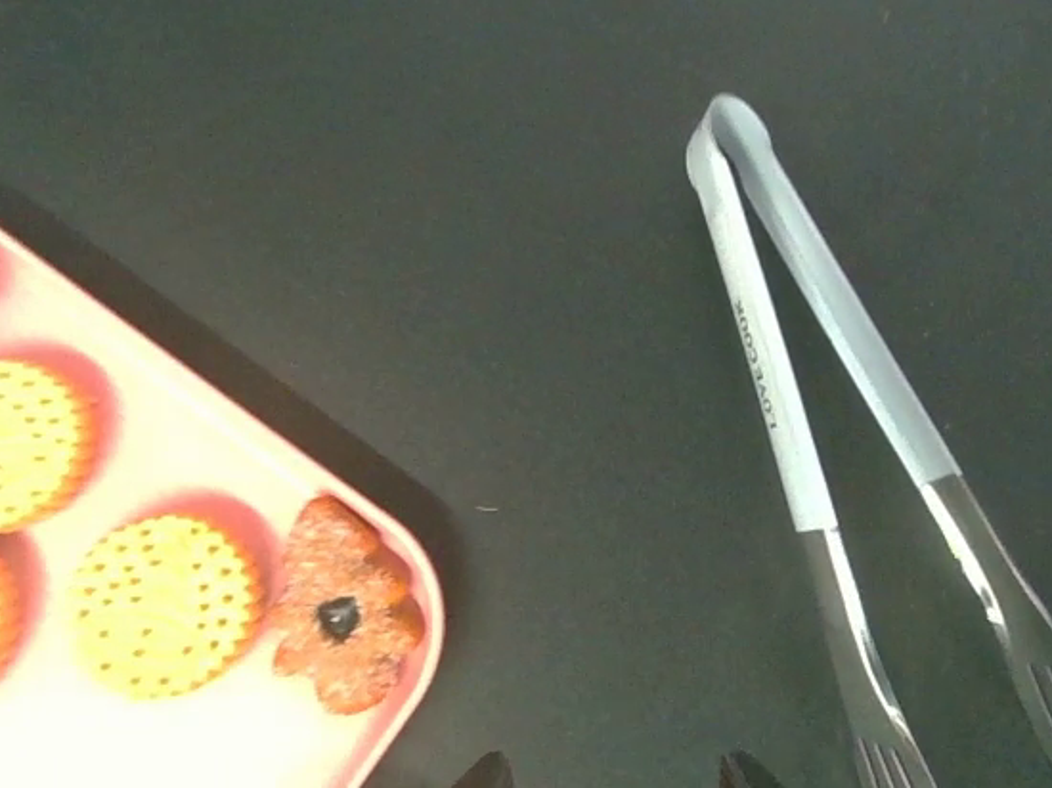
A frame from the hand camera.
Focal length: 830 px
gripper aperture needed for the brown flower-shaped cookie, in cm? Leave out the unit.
3.9
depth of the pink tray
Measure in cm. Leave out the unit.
21.4
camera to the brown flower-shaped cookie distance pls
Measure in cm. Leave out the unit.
21.8
